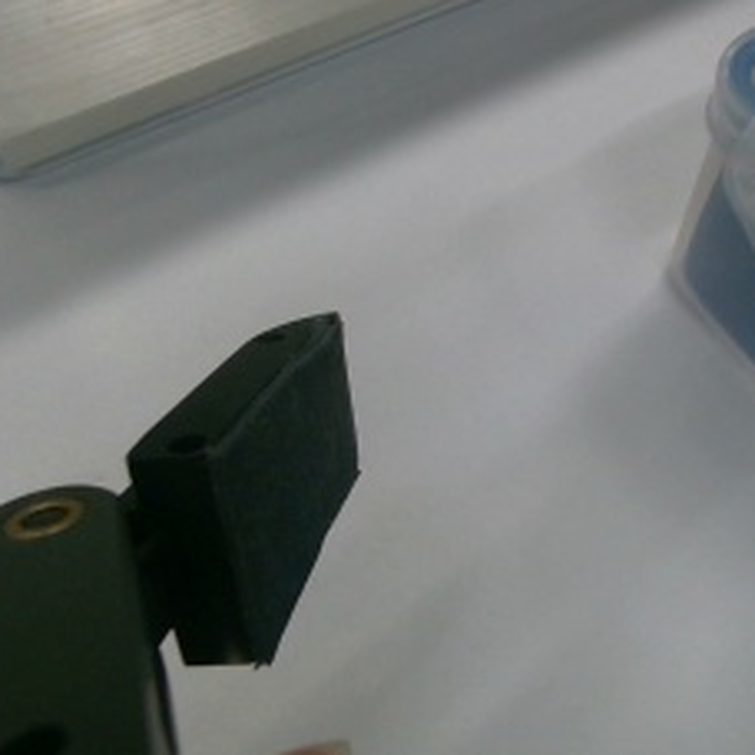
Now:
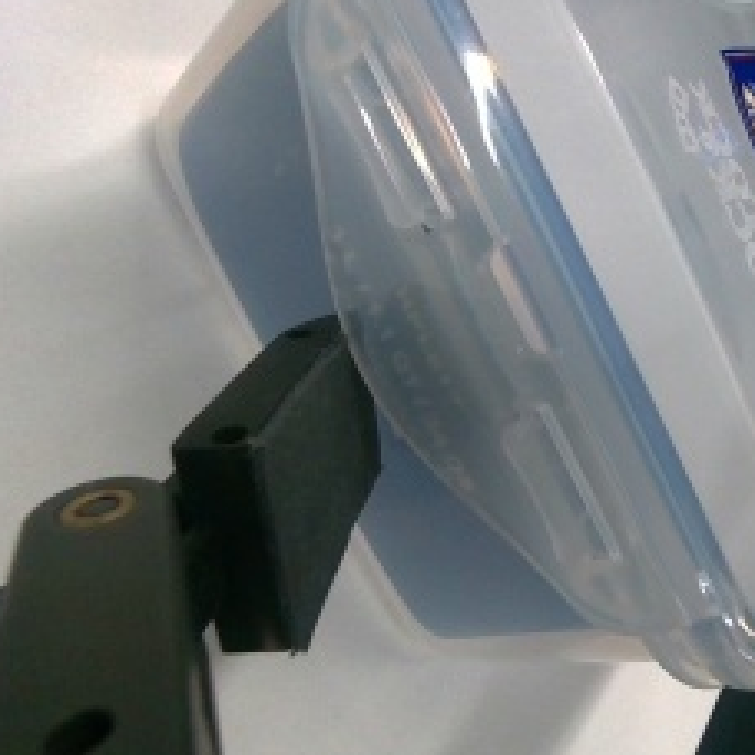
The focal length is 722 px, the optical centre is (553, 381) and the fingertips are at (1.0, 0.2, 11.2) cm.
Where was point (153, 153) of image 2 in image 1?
[673, 283]
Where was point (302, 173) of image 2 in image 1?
[754, 262]
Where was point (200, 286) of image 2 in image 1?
[717, 350]
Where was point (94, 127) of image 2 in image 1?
[640, 283]
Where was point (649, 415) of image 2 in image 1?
out of view
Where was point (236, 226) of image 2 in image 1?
[728, 305]
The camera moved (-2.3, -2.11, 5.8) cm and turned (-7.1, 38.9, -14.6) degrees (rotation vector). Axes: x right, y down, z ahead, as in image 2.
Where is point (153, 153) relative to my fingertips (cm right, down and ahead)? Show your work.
Same point in image 1: (673, 283)
Lens distortion: small, but the parallax is too slight for a reliable depth
Depth by eye ≈ 12.0 cm
Right of the camera = (x − centre x) × depth / focal length = (153 − 553) × 12.0 / 722 = -6.6 cm
Down from the camera = (y − centre y) × depth / focal length = (153 − 381) × 12.0 / 722 = -3.8 cm
Offset = (right, down, depth) − fingertips = (-6.6, -3.8, 12.0) − (1.0, 0.2, 11.2) = (-7.6, -4.0, 0.8) cm
Between the fingers? no
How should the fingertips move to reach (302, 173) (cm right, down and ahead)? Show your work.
Same point in image 1: (754, 262)
Lens distortion: small, but the parallax is too slight for a reliable depth
Depth by eye ≈ 10.0 cm
Right of the camera = (x − centre x) × depth / focal length = (302 − 553) × 10.0 / 722 = -3.5 cm
Down from the camera = (y − centre y) × depth / focal length = (173 − 381) × 10.0 / 722 = -2.9 cm
Offset = (right, down, depth) − fingertips = (-3.5, -2.9, 10.0) − (1.0, 0.2, 11.2) = (-4.5, -3.1, -1.2) cm
Between the fingers? no
